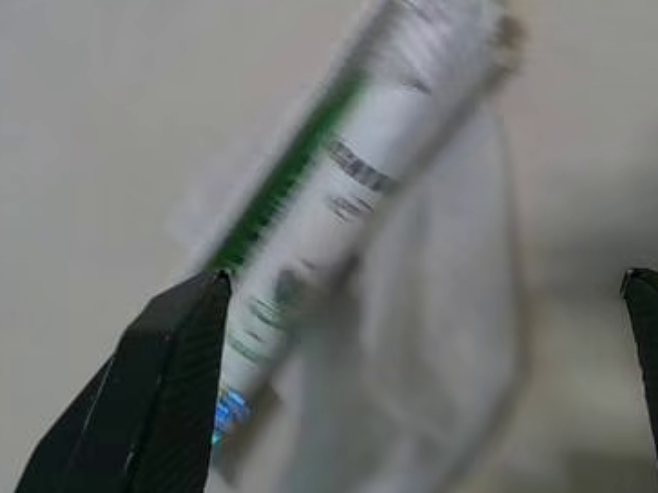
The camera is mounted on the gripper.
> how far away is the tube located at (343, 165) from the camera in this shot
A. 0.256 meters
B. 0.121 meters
B
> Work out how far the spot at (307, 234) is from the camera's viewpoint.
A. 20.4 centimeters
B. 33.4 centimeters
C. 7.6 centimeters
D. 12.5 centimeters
D
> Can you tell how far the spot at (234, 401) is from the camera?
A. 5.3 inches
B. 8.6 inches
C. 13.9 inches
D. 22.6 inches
A
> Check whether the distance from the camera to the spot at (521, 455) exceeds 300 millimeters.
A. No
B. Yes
A
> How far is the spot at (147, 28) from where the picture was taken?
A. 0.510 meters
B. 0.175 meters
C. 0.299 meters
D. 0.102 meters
B
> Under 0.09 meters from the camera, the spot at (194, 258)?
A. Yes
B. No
B
